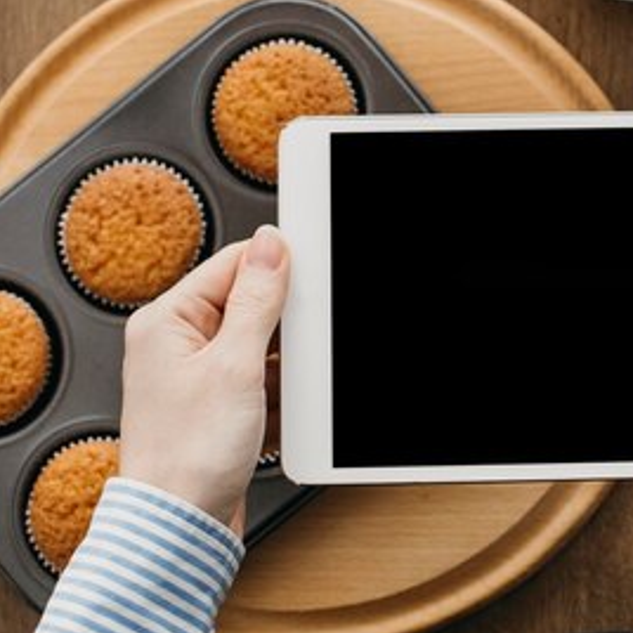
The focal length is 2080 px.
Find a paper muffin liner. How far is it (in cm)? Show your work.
Location: (76, 194)
Edge pixels: (69, 279), (175, 168)
Size in pixels = sqrt((175 - 69)^2 + (279 - 168)^2) = 153 px
Real size ≈ 6.6 cm
Depth = focal length * real size / size in pixels = 2080 * 6.6 / 153 = 89.7 cm
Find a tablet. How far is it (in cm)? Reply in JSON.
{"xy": [553, 296], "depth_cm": 81.0}
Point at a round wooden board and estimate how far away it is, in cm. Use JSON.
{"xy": [459, 67], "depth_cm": 91.9}
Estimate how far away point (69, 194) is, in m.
0.89
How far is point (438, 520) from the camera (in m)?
0.91
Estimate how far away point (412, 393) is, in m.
0.80
